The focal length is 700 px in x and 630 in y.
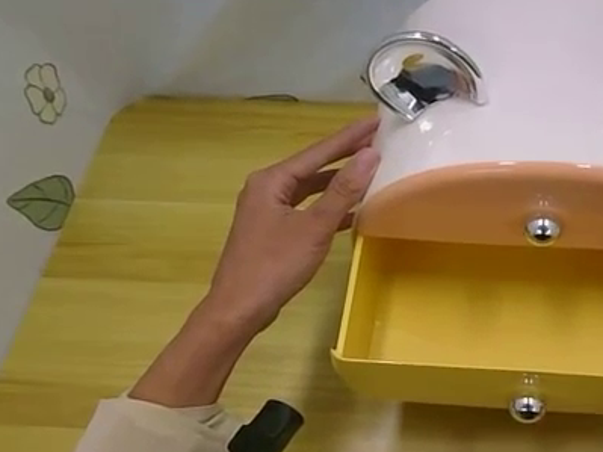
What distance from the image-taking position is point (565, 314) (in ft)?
1.463

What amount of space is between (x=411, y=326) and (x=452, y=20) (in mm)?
220

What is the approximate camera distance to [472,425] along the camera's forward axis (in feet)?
1.709

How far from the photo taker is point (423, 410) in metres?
0.537

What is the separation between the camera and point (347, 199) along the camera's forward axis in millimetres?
413

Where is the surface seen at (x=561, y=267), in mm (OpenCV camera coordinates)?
(179, 32, 467)

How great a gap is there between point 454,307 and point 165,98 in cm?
43.0

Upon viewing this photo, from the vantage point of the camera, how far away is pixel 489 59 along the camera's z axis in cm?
40.3

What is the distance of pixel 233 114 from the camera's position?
0.740 metres

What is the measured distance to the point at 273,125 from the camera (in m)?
0.720

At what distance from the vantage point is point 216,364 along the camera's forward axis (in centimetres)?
39.6

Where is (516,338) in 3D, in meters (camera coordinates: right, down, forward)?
(0.138, 0.082, 0.443)

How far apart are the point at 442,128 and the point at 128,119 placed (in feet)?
1.462

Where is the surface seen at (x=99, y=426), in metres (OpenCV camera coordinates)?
(-0.100, 0.114, 0.392)

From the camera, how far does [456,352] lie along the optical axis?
0.441m
